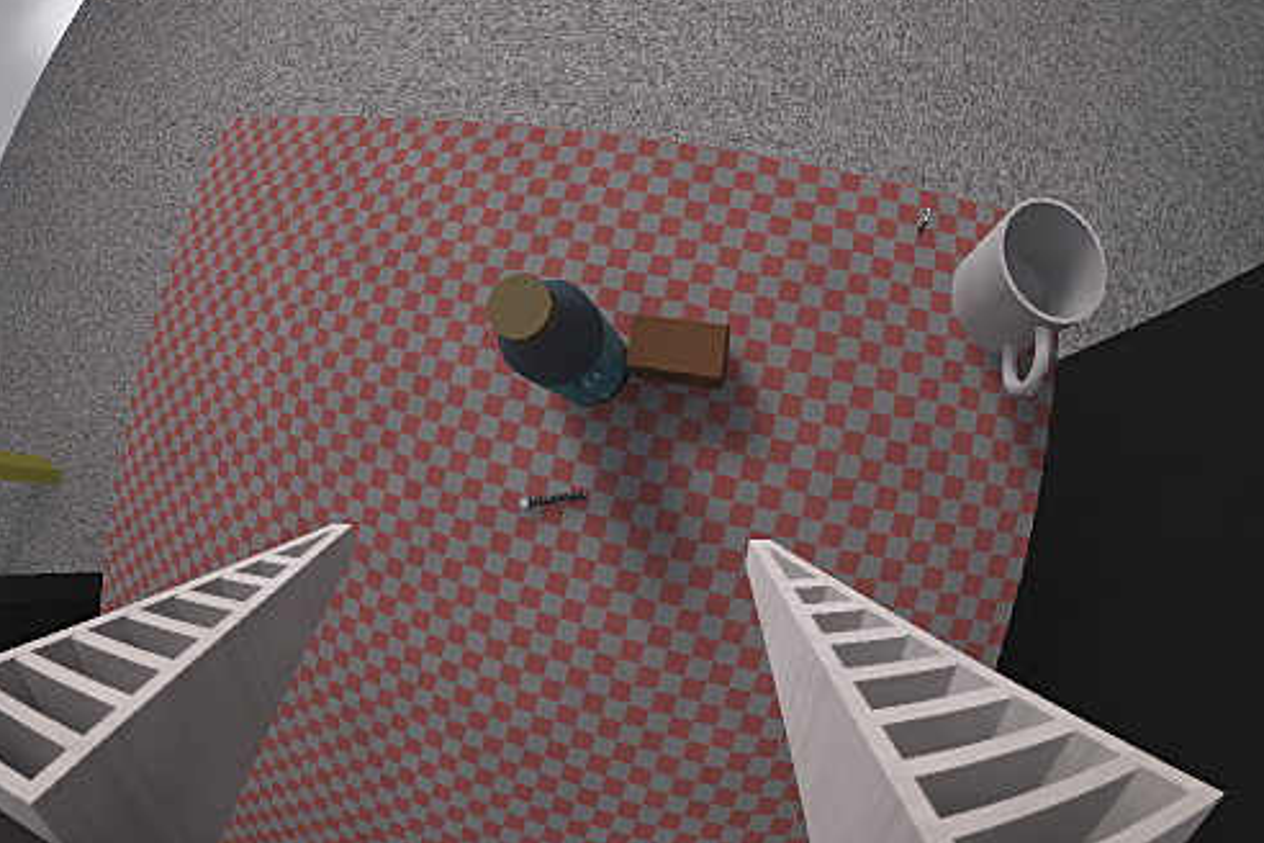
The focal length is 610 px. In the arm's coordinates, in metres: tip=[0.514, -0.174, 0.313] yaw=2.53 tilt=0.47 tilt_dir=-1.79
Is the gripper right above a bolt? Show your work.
Bolt: pixel (551, 499)
Spot straight below the gripper: (683, 498)
Offset right in the image ≈ -0.084 m
Offset up in the image ≈ -0.003 m
Image right, in the arm's axes = (cos(yaw), sin(yaw)) = (cos(2.53), sin(2.53)) = (-0.819, 0.574)
Image up, in the arm's axes = (-sin(yaw), cos(yaw)) = (-0.574, -0.819)
Move = offset right * image right + offset up * image up = -0.084 * (-0.819, 0.574) + (-0.003) * (-0.574, -0.819) = (0.071, -0.046) m
Goal = tip + move = (0.514, -0.174) + (0.071, -0.046) = (0.585, -0.220) m
Distance to move = sqrt(0.071^2 + (-0.046)^2) = 0.085 m
Lined up (within 0.02 m)? 0.085 >= 0.02, so no
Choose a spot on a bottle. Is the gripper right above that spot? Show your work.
Bottle: pixel (558, 337)
Spot straight below the gripper: (683, 498)
Offset right in the image ≈ -0.048 m
Offset up in the image ≈ 0.076 m
Image right, in the arm's axes = (cos(yaw), sin(yaw)) = (cos(2.53), sin(2.53)) = (-0.819, 0.574)
Image up, in the arm's axes = (-sin(yaw), cos(yaw)) = (-0.574, -0.819)
Move = offset right * image right + offset up * image up = -0.048 * (-0.819, 0.574) + 0.076 * (-0.574, -0.819) = (-0.004, -0.090) m
Goal = tip + move = (0.514, -0.174) + (-0.004, -0.090) = (0.510, -0.264) m
Distance to move = sqrt((-0.004)^2 + (-0.090)^2) = 0.090 m
Lined up (within 0.02 m)? 0.090 >= 0.02, so no
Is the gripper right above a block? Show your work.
Block: pixel (679, 350)
Spot straight below the gripper: (683, 498)
Offset right in the image ≈ 0.001 m
Offset up in the image ≈ 0.085 m
Image right, in the arm's axes = (cos(yaw), sin(yaw)) = (cos(2.53), sin(2.53)) = (-0.819, 0.574)
Image up, in the arm's axes = (-sin(yaw), cos(yaw)) = (-0.574, -0.819)
Move = offset right * image right + offset up * image up = 0.001 * (-0.819, 0.574) + 0.085 * (-0.574, -0.819) = (-0.050, -0.069) m
Goal = tip + move = (0.514, -0.174) + (-0.050, -0.069) = (0.464, -0.243) m
Distance to move = sqrt((-0.050)^2 + (-0.069)^2) = 0.085 m
Lined up (within 0.02 m)? 0.085 >= 0.02, so no
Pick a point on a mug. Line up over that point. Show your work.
Mug: pixel (1044, 276)
Spot straight below the gripper: (683, 498)
Offset right in the image ≈ 0.254 m
Offset up in the image ≈ 0.136 m
Image right, in the arm's axes = (cos(yaw), sin(yaw)) = (cos(2.53), sin(2.53)) = (-0.819, 0.574)
Image up, in the arm's axes = (-sin(yaw), cos(yaw)) = (-0.574, -0.819)
Move = offset right * image right + offset up * image up = 0.254 * (-0.819, 0.574) + 0.136 * (-0.574, -0.819) = (-0.286, 0.034) m
Goal = tip + move = (0.514, -0.174) + (-0.286, 0.034) = (0.228, -0.140) m
Distance to move = sqrt((-0.286)^2 + 0.034^2) = 0.288 m
Lined up already (within 0.02 m)? 0.288 >= 0.02, so no
